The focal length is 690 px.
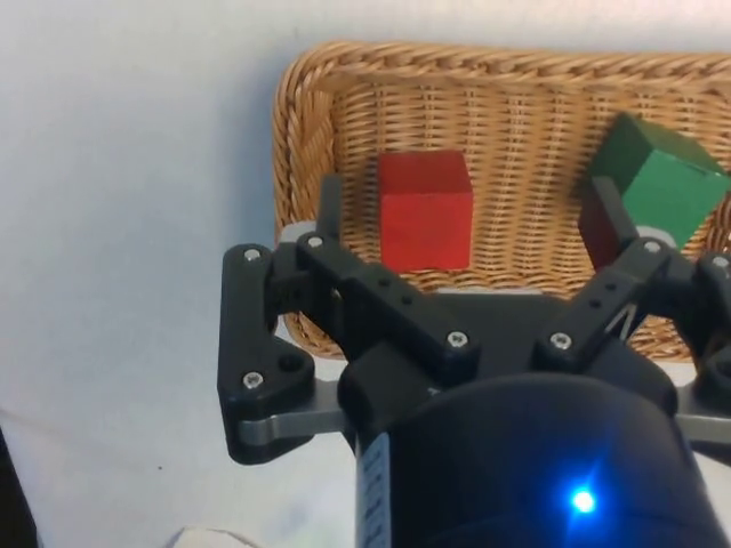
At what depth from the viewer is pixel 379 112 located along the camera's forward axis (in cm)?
38.4

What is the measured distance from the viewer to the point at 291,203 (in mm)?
357

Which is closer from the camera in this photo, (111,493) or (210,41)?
(210,41)

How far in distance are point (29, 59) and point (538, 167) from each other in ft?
0.94

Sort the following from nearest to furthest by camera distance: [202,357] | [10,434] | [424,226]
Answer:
[424,226]
[202,357]
[10,434]

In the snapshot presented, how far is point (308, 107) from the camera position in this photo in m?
0.33

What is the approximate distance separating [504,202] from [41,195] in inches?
11.01

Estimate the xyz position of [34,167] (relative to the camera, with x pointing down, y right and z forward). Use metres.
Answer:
(-0.070, -0.196, 0.411)

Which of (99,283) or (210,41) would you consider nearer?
(210,41)

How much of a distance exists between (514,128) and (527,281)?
0.11 meters

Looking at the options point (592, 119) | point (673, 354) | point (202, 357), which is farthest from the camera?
point (202, 357)

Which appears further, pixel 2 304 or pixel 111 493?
pixel 111 493

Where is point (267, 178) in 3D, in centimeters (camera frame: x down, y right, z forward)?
(-6.5, -6.1, 42.1)

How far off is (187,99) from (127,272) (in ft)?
0.43

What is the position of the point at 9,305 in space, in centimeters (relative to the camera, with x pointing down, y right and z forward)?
(1.3, -24.2, 47.4)

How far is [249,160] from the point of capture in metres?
0.41

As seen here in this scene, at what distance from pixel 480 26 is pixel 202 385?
0.32 m

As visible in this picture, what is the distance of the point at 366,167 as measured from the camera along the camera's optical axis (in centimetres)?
40.4

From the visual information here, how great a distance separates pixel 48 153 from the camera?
40.6cm

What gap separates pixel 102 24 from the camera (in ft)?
1.19

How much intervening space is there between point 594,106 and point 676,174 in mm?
66

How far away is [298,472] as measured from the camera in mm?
597

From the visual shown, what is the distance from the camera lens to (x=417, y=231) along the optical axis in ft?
1.20
